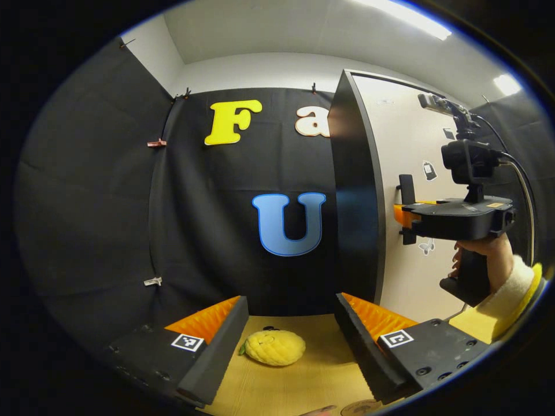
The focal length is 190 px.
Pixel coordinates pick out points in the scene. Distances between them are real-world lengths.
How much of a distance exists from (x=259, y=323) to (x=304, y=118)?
1180 millimetres

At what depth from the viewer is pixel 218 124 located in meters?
0.783

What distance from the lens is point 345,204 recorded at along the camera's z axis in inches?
21.60

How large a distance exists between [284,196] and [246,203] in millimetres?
174

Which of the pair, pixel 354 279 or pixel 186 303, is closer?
pixel 354 279

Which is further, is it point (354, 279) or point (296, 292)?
point (296, 292)

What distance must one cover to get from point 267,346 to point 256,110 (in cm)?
111.5

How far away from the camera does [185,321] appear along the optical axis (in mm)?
91

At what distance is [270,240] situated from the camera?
80.7cm

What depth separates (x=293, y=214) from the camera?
835 mm

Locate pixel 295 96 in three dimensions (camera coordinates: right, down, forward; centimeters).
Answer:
(9.6, -73.9, 89.0)

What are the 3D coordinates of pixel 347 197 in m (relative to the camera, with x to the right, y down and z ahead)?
(0.210, -0.035, 0.530)

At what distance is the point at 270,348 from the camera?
1.262 ft

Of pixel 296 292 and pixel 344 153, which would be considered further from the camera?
pixel 296 292

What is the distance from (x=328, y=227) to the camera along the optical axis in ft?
2.825

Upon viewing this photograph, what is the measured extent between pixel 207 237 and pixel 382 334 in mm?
769

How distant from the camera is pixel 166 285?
0.679 m

